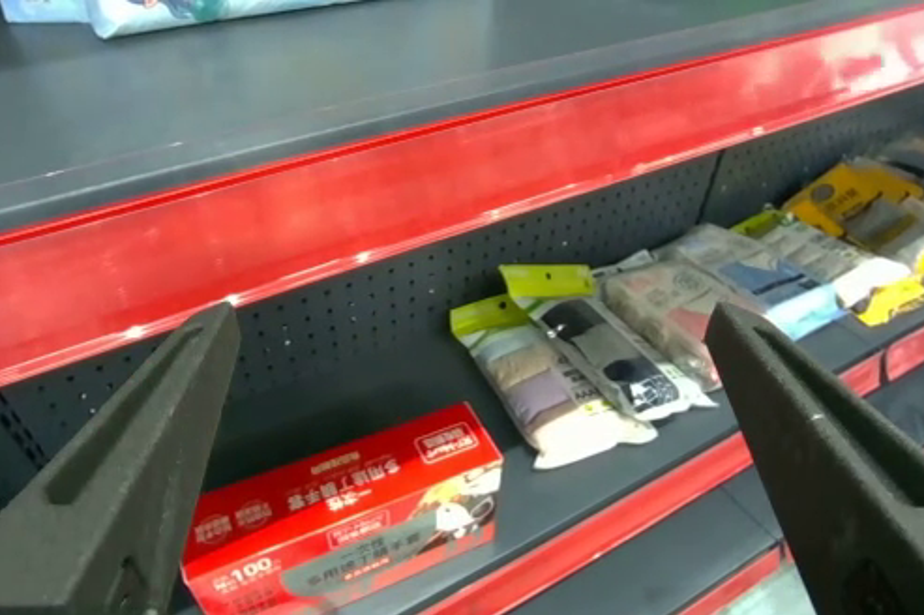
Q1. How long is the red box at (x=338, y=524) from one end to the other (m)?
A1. It comes to about 0.242 m.

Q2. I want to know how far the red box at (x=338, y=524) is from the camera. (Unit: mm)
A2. Roughly 444 mm.

